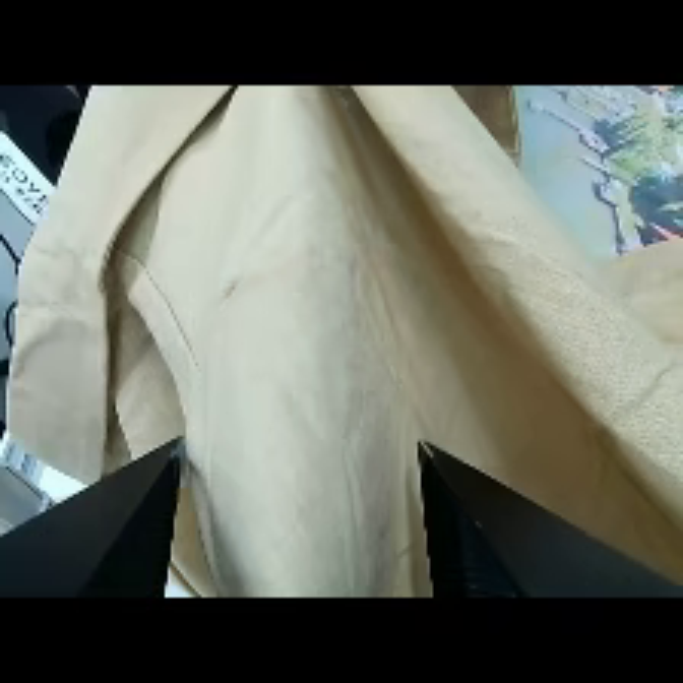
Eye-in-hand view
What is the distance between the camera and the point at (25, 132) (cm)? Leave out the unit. 57.6
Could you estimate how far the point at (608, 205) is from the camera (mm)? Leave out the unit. 497
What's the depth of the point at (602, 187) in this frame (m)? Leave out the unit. 0.510
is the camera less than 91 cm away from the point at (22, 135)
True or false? True
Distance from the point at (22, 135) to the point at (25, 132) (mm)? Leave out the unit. 4
